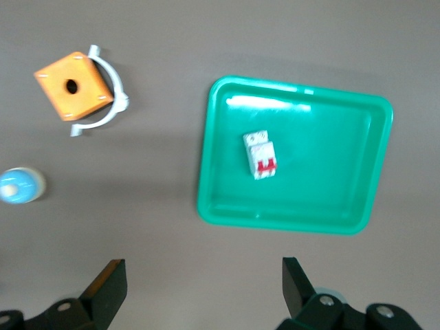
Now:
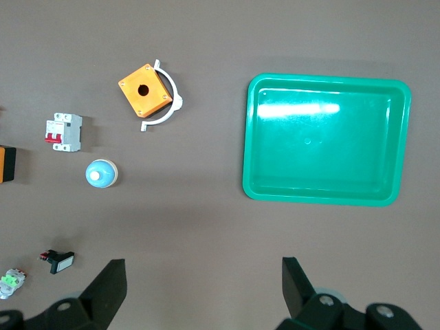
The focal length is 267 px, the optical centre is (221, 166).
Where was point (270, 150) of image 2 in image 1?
[232, 166]
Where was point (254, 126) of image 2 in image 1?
[214, 137]
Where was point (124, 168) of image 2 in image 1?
[52, 178]
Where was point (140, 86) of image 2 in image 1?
[68, 80]
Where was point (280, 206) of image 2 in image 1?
[240, 229]
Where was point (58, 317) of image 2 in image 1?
on the gripper
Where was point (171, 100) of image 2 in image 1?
[111, 100]
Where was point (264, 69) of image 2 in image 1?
[230, 68]
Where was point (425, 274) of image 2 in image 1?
[385, 300]
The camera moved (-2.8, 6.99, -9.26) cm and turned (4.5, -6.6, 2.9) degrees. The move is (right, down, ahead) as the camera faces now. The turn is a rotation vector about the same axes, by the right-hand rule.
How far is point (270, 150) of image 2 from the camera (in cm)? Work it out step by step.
In image 1: (232, 166)
Lens distortion: small
Corrected for the turn = (232, 166) rotated by (-4.5, 6.6, -2.9) degrees = (264, 186)
Parallax in y = 186 - 150 = 36 px
Pixels from centre = 186 - 166 = 20 px
Depth = (focal length * move down - pixels from centre * move ahead) / parallax = (267 * 6.99 - 20 * (-9.26)) / 36 = (1866.33 - (-185.2)) / 36 = 2051.53 / 36 = 57.0 cm
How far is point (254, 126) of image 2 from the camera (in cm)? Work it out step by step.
In image 1: (214, 137)
Lens distortion: small
Corrected for the turn = (214, 137) rotated by (-4.5, 6.6, -2.9) degrees = (244, 158)
Parallax in y = 158 - 126 = 32 px
Pixels from centre = 158 - 166 = -8 px
Depth = (focal length * move down - pixels from centre * move ahead) / parallax = (267 * 6.99 - (-8) * (-9.26)) / 32 = (1866.33 - 74.08) / 32 = 1792.25 / 32 = 56.0 cm
